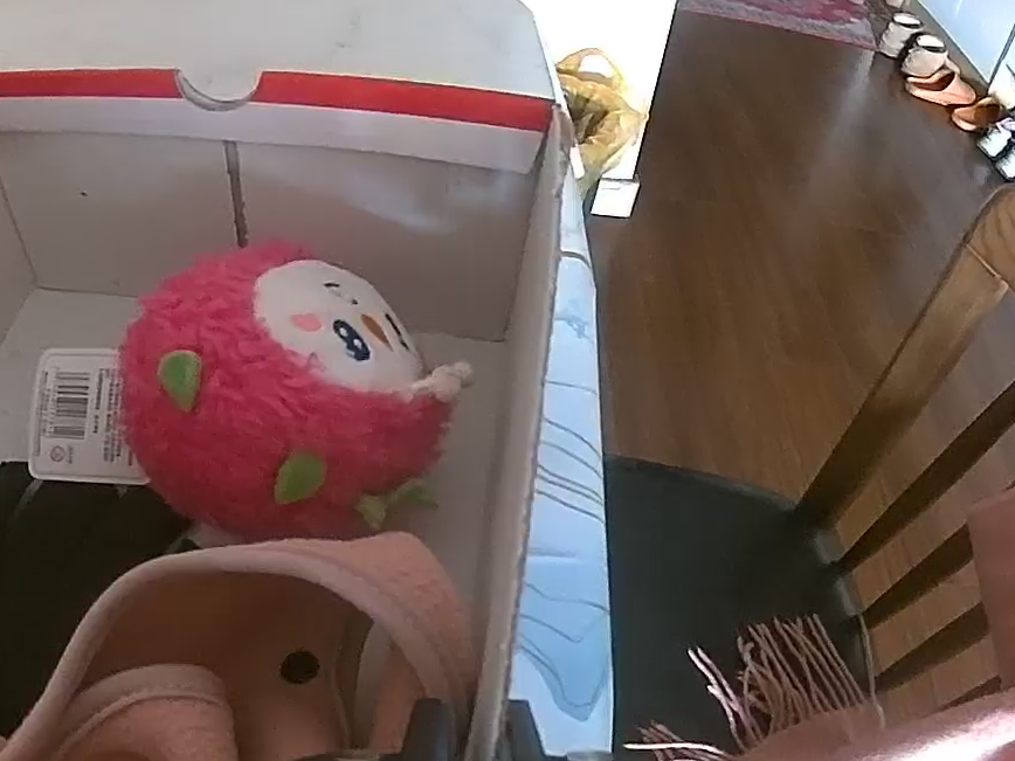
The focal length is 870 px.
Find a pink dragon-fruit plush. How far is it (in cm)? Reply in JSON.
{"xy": [281, 405], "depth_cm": 21.0}
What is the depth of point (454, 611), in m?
0.184
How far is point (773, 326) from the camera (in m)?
1.443
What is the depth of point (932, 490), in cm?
56.0
